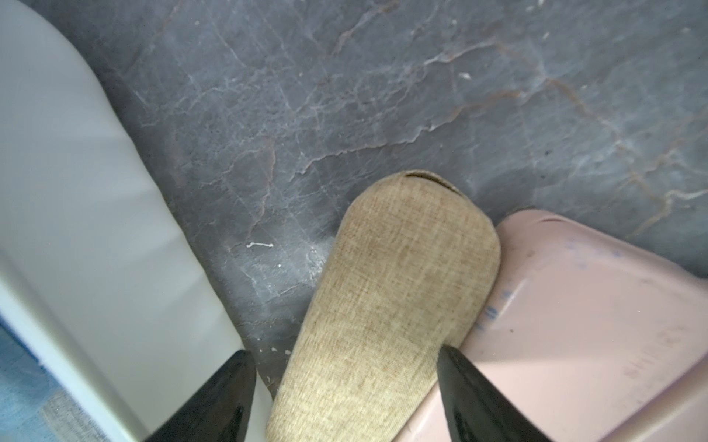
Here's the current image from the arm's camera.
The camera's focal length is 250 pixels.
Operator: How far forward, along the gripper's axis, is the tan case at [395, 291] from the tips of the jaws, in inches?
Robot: The approach depth from the fingertips to the tan case at [395, 291] is about 0.3 inches.
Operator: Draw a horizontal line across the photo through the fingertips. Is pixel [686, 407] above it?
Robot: No.
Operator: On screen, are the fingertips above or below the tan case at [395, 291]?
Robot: The fingertips appear below the tan case at [395, 291] in the picture.
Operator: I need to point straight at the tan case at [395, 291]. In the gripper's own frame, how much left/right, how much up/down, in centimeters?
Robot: To center the tan case at [395, 291] on the tool axis, the gripper moves 1.7 centimeters to the right and 2.6 centimeters up.
